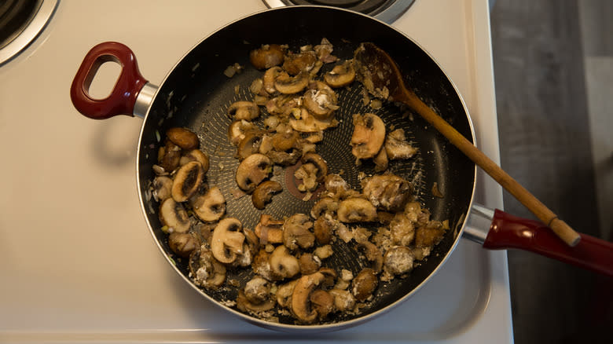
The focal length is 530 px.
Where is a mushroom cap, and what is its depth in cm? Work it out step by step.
Location: (367, 135)
Endpoints: (363, 158), (371, 113)
Size in pixels = sqrt((371 - 363)**2 + (158 - 113)**2) = 46 px
Physical size ~ 4.1 cm
Depth = focal length * physical size / size in pixels = 530 * 4.1 / 46 = 47.2 cm
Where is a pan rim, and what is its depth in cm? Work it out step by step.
Location: (327, 325)
Endpoints: (263, 9), (346, 327)
Size in pixels = sqrt((346 - 263)**2 + (327 - 9)**2) = 329 px
Physical size ~ 24.9 cm
Depth = focal length * physical size / size in pixels = 530 * 24.9 / 329 = 40.1 cm
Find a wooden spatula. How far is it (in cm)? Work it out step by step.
Location: (396, 91)
Endpoints: (355, 52), (577, 242)
Size in pixels = sqrt((577 - 355)**2 + (242 - 52)**2) = 292 px
Physical size ~ 25.8 cm
Depth = focal length * physical size / size in pixels = 530 * 25.8 / 292 = 46.8 cm
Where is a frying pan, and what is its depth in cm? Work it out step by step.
Location: (208, 120)
Endpoints: (86, 61), (609, 250)
Size in pixels = sqrt((609 - 86)**2 + (250 - 61)**2) = 556 px
Physical size ~ 50.3 cm
Depth = focal length * physical size / size in pixels = 530 * 50.3 / 556 = 47.9 cm
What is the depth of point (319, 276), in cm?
44.7
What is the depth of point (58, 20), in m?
0.507
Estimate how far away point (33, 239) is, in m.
0.474
